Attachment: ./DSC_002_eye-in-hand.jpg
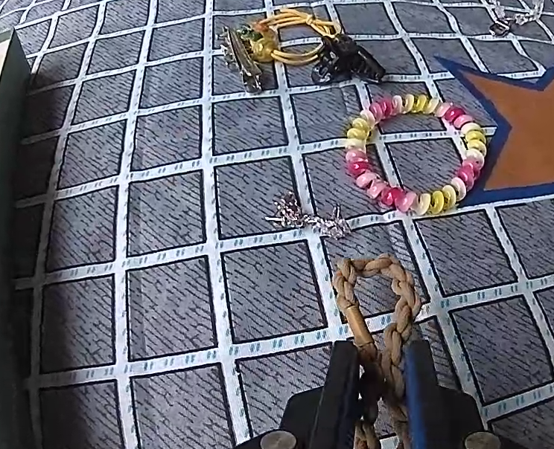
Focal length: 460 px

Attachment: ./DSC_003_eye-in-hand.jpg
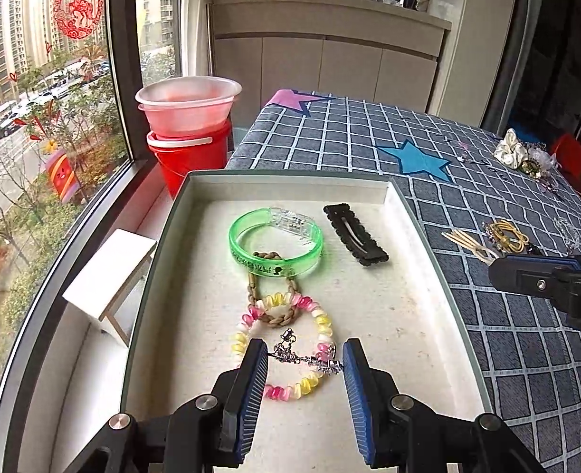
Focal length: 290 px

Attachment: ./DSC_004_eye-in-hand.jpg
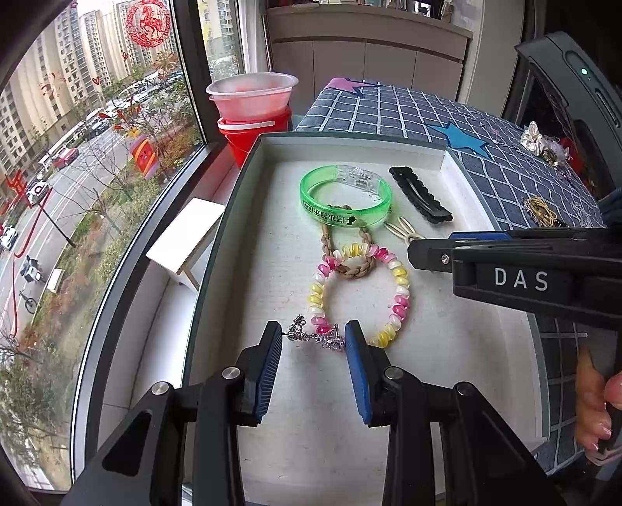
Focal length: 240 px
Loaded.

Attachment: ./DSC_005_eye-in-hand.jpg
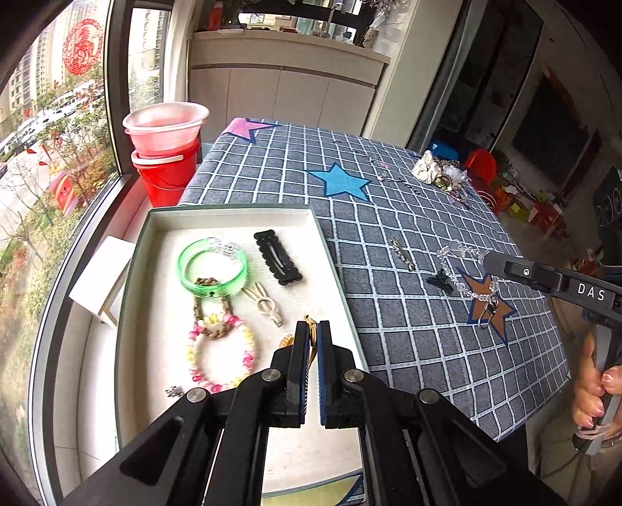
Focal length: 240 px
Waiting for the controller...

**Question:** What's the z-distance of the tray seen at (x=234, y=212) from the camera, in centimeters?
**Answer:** roughly 27.7 cm

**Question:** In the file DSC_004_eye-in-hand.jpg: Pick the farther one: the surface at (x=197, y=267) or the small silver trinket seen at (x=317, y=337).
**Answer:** the surface at (x=197, y=267)

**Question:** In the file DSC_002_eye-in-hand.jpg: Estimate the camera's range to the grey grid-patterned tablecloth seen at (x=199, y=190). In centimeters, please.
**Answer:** roughly 19.4 cm

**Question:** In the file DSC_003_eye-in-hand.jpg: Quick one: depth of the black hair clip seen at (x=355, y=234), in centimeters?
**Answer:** roughly 25.8 cm

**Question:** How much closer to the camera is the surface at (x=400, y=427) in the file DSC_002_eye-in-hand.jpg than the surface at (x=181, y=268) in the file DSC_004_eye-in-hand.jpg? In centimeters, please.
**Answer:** 51.4 cm

